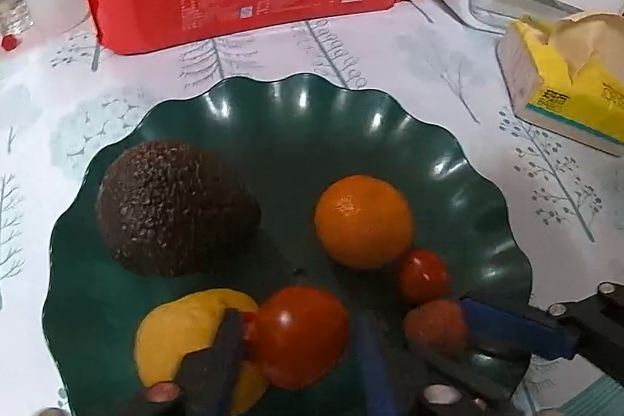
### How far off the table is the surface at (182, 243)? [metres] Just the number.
0.047

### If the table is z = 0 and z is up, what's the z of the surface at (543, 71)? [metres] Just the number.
0.047

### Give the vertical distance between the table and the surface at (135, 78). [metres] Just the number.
0.000

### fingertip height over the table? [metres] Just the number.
0.050

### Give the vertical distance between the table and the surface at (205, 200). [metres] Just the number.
0.051

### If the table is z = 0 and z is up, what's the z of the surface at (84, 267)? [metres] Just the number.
0.019

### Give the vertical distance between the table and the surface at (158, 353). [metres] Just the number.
0.048

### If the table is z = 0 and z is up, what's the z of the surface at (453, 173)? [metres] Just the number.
0.020

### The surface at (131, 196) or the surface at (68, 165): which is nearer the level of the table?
surface at (68, 165)

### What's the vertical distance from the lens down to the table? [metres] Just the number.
0.181

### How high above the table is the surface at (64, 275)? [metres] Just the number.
0.022

